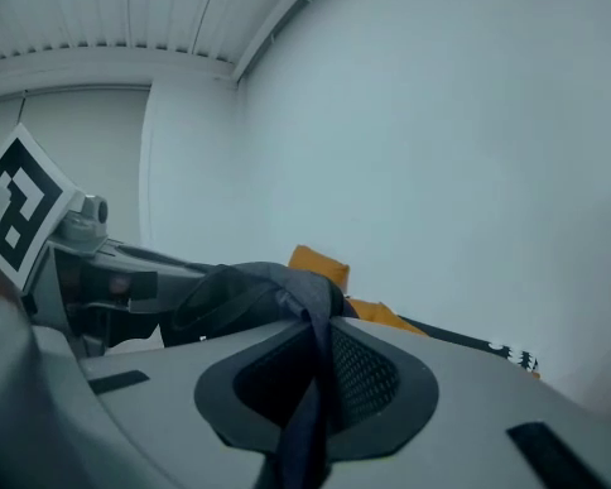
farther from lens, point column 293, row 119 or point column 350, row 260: point column 293, row 119
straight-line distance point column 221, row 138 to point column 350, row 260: 201cm
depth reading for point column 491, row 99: 30cm
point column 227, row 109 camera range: 187cm
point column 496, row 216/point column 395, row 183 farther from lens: point column 395, row 183
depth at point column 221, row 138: 190cm
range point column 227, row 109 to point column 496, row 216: 259cm
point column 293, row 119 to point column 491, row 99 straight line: 110cm
